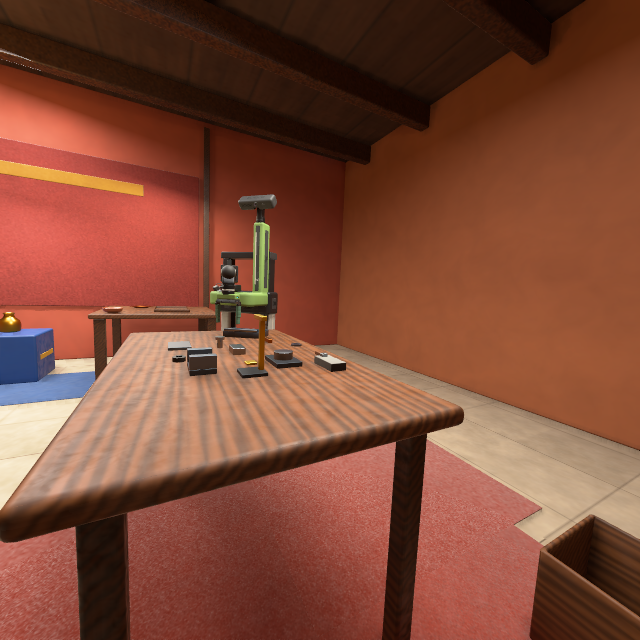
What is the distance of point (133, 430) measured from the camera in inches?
21.18

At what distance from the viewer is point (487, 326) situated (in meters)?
3.023

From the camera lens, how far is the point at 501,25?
2.249 meters

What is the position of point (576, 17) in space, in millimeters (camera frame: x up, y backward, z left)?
(2432, -2349, -2062)

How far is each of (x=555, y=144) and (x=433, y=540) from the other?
3.121m

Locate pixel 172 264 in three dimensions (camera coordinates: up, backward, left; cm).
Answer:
(80.1, -421.8, 212.9)

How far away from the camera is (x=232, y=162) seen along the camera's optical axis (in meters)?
4.471

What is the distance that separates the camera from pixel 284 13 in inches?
99.41

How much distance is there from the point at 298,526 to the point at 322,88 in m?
3.744

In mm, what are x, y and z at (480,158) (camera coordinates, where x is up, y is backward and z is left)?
(1699, -3074, -1689)

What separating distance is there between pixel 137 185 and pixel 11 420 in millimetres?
3112

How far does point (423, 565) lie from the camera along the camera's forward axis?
43.68 inches

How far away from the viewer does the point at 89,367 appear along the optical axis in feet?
11.495

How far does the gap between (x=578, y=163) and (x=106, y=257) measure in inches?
202.22

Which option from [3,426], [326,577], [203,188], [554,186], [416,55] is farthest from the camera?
[203,188]

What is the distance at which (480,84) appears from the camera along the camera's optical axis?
3067mm

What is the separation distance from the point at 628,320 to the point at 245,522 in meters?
2.813

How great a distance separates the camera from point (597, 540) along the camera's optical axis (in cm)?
99.5

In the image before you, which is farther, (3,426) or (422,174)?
(422,174)

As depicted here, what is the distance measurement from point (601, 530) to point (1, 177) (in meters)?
5.648

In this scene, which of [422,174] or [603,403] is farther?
[422,174]

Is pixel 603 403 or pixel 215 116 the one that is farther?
pixel 215 116

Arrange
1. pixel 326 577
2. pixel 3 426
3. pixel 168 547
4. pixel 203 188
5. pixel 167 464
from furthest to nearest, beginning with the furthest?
1. pixel 203 188
2. pixel 3 426
3. pixel 168 547
4. pixel 326 577
5. pixel 167 464
